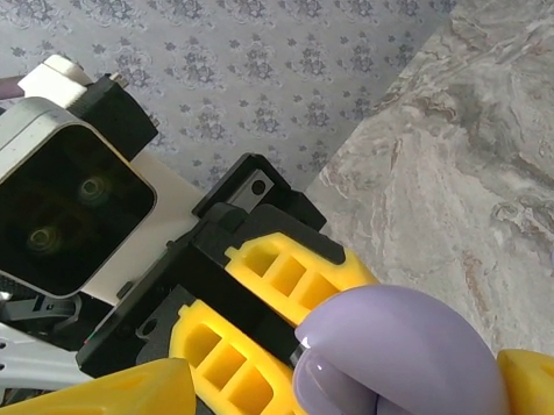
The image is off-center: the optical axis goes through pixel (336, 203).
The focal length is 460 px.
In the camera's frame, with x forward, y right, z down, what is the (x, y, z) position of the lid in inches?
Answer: (3.2, 0.5, 1.1)
